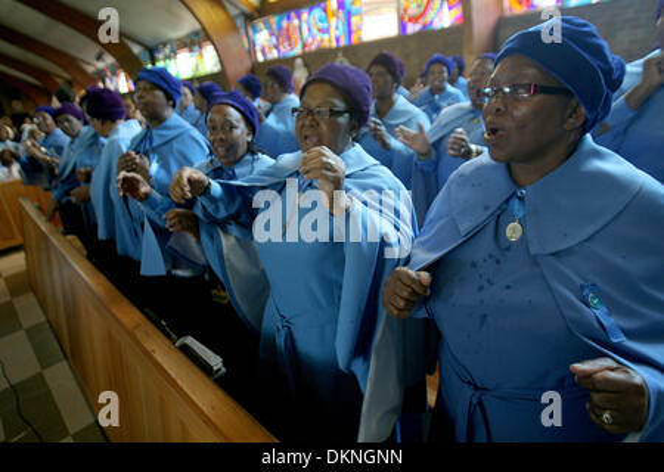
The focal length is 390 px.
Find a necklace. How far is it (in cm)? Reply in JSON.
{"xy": [518, 214], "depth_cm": 70.3}
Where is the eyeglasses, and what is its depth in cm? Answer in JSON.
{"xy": [521, 92], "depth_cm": 65.7}
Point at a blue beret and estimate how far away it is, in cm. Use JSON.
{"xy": [574, 62], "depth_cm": 63.1}
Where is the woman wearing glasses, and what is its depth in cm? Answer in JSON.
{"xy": [322, 267], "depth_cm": 89.3}
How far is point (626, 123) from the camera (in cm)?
113.0
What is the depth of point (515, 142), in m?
0.666
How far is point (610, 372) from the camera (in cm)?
54.3
